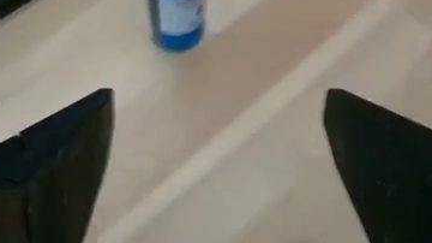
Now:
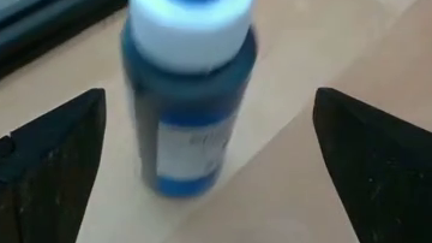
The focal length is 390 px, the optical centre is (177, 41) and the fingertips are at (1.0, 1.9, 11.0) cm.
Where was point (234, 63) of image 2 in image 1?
out of view
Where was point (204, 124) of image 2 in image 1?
out of view
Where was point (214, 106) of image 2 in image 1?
out of view
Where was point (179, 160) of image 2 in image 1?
[172, 20]
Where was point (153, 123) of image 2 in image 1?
out of view
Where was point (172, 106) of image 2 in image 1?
out of view
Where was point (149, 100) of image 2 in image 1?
out of view
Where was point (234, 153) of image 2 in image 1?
[211, 22]
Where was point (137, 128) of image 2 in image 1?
[147, 3]
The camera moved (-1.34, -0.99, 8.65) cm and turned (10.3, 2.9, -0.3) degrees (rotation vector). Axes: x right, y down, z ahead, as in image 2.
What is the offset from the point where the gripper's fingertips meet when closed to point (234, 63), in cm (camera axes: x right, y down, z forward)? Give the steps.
In image 1: out of view, so can't triangulate
Depth ≈ 8.9 cm
Right of the camera = (x - centre x) · depth / focal length = (234 - 177) · 8.9 / 390 = 1.3 cm
Down from the camera = (y - centre y) · depth / focal length = (63 - 41) · 8.9 / 390 = 0.5 cm
Offset = (right, down, depth) - fingertips = (1.3, 0.5, 8.9) - (1.0, 1.9, 11.0) = (0.3, -1.4, -2.1) cm
Would the fingertips close on that exact spot? no
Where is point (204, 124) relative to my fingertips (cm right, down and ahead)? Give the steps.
In image 1: out of view, so can't triangulate
Depth ≈ 10.0 cm
Right of the camera = (x - centre x) · depth / focal length = (204 - 177) · 10.0 / 390 = 0.7 cm
Down from the camera = (y - centre y) · depth / focal length = (124 - 41) · 10.0 / 390 = 2.1 cm
Offset = (right, down, depth) - fingertips = (0.7, 2.1, 10.0) - (1.0, 1.9, 11.0) = (-0.3, 0.2, -1.0) cm
Would the fingertips close on that exact spot? yes
